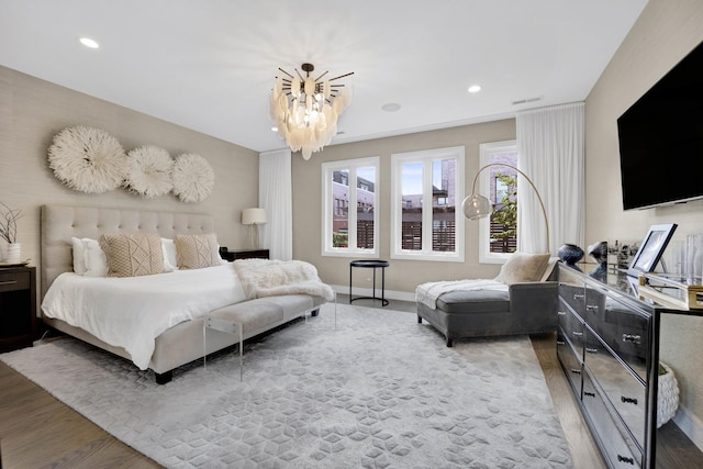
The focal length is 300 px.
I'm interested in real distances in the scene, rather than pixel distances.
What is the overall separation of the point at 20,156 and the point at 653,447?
16.3ft

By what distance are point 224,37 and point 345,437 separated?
9.85 feet

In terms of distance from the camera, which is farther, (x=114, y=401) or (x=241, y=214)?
(x=241, y=214)

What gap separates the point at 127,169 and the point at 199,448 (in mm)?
3537

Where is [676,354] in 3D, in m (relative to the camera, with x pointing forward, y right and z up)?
(1.66, 1.78, -0.66)

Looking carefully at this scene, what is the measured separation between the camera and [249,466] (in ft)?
4.67

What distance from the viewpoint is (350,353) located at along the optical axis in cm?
275

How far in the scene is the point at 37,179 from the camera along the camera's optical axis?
3.13 m

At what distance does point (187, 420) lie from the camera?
1.78 metres

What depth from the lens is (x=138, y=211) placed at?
3934 millimetres

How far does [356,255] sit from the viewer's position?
5227 mm

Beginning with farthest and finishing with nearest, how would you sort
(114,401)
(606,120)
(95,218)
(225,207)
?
(225,207) → (95,218) → (606,120) → (114,401)

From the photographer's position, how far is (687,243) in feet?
5.58

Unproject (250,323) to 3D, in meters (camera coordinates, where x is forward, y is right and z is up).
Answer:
(2.28, -0.76, -0.67)

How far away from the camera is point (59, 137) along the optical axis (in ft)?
10.5

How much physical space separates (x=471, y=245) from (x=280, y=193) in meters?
3.49

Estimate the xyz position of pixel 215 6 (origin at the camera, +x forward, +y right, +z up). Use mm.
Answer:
(2119, -953, 1605)

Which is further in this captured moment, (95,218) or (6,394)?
(95,218)

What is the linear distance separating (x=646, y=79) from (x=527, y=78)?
1143mm

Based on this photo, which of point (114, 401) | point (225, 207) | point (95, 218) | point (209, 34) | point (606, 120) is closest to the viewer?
point (114, 401)

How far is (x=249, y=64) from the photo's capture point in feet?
9.33

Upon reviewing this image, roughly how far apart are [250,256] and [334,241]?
4.90 feet

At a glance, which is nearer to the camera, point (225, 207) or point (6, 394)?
point (6, 394)
